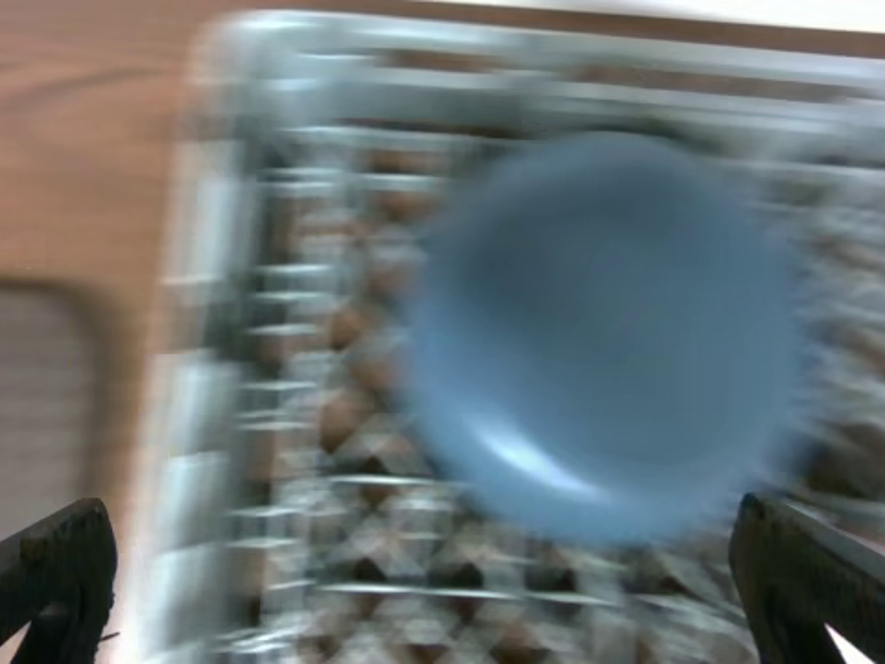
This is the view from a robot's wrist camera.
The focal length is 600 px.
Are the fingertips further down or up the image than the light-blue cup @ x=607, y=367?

down

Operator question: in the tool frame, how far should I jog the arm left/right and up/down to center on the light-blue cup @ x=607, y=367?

right 0.076 m / down 0.050 m

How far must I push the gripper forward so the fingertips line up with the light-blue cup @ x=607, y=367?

about 0.154 m

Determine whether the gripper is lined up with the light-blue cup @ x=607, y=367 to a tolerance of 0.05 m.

no

